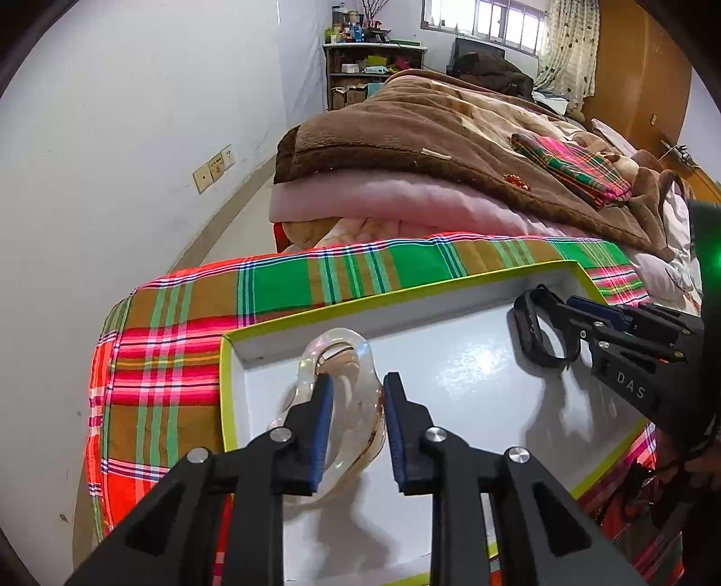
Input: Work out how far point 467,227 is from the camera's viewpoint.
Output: It's about 334 millimeters away.
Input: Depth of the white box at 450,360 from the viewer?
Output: Close to 170 millimeters.
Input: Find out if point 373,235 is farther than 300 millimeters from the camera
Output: Yes.
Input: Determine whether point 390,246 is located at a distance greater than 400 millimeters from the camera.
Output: No.
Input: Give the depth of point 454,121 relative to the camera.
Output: I'd estimate 434 millimeters.
